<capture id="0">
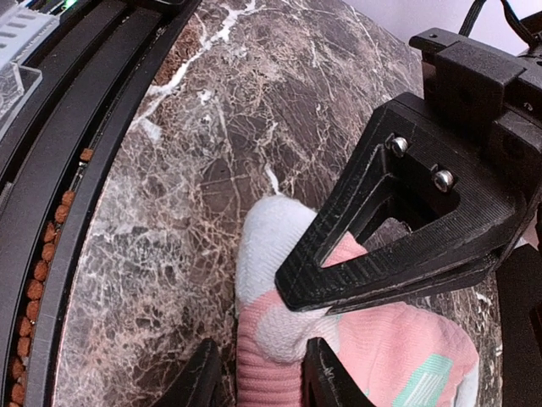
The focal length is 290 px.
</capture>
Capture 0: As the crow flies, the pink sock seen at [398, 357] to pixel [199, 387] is 10 cm.
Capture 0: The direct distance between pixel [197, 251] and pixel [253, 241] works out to 3 cm.
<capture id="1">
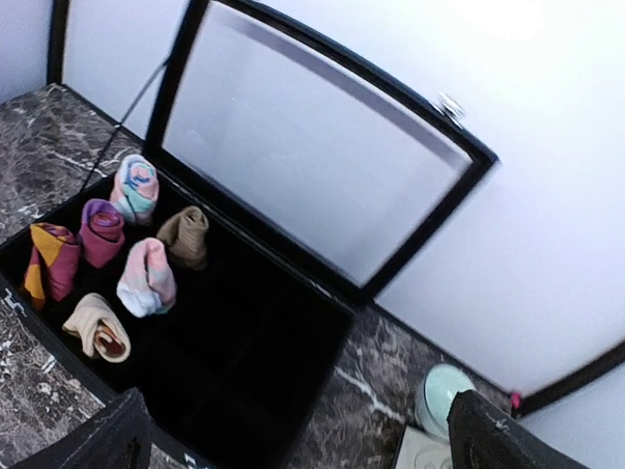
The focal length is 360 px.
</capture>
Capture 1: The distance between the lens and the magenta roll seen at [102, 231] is 32 cm.
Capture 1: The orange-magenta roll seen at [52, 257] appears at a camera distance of 29 cm.
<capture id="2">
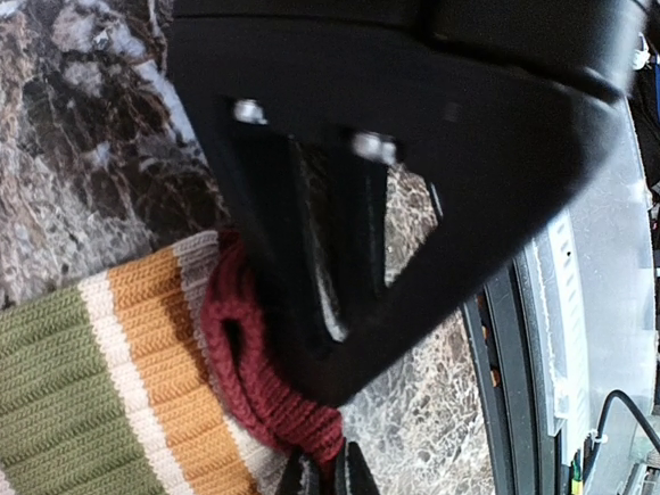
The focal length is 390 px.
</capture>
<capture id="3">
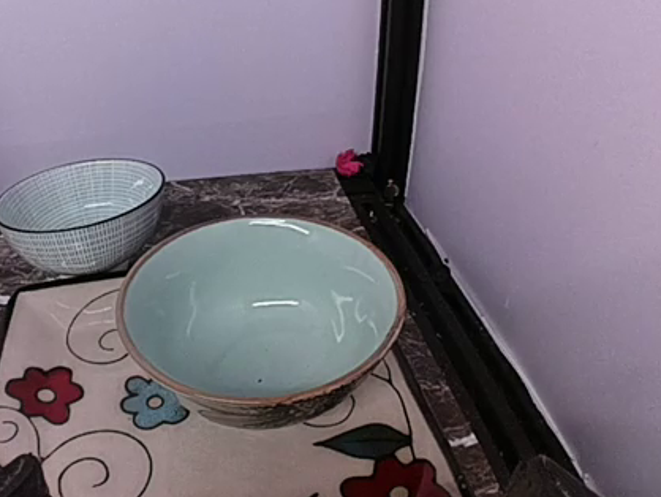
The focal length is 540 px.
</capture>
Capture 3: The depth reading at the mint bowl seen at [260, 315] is 26 cm.
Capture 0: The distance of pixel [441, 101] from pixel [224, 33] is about 17 cm.
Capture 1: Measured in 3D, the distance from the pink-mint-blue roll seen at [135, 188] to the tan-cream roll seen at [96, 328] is 18 cm.
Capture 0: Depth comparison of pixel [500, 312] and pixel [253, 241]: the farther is pixel [500, 312].
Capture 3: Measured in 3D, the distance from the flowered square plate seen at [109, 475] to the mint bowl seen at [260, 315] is 10 cm.
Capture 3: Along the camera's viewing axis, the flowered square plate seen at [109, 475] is 21 cm out.
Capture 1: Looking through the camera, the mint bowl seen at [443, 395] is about 43 cm away.
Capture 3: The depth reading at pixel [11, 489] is 8 cm.
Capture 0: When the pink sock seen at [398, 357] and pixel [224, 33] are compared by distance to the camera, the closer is the pink sock seen at [398, 357].
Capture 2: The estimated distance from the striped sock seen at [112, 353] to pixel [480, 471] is 17 cm.
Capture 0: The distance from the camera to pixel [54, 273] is 9 cm.
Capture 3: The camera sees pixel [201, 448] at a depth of 23 cm.
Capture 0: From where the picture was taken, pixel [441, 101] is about 8 cm away.
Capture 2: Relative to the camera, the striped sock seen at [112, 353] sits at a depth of 7 cm.
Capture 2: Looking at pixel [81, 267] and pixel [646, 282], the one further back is pixel [646, 282].
